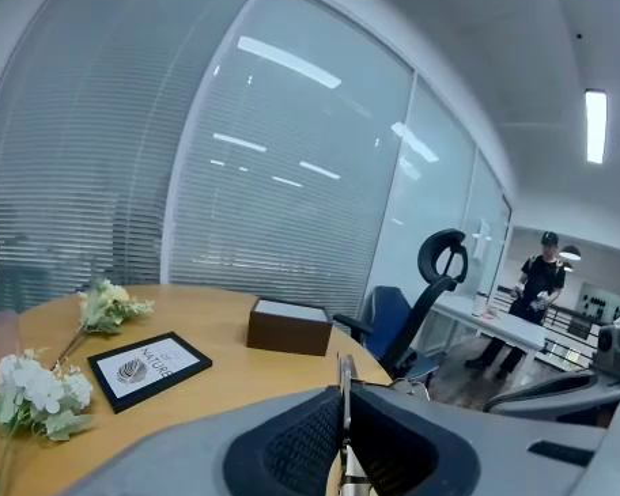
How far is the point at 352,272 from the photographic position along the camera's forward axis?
1.203m

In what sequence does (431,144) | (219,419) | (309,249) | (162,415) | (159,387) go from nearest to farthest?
1. (219,419)
2. (162,415)
3. (159,387)
4. (309,249)
5. (431,144)

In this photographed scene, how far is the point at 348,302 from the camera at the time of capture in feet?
4.008

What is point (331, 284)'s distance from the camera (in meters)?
1.142

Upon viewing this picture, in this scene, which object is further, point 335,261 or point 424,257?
point 335,261

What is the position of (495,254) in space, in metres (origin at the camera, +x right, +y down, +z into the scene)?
(2.845, -0.007, 2.450)

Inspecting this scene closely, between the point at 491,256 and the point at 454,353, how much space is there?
154.8 cm

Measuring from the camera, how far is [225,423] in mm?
59

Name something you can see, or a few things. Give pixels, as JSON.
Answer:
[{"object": "person", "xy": [536, 291]}]

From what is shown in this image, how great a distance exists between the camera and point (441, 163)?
1.431 m

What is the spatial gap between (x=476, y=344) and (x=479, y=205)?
220.3cm

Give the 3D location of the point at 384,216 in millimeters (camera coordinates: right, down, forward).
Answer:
(456, -204, 1234)

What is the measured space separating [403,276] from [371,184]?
71.0 cm

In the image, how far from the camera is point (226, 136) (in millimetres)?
816

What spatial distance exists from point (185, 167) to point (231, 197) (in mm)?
223

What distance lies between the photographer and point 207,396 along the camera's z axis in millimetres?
275

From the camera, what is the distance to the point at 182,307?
1.933ft

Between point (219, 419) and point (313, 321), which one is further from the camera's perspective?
point (313, 321)
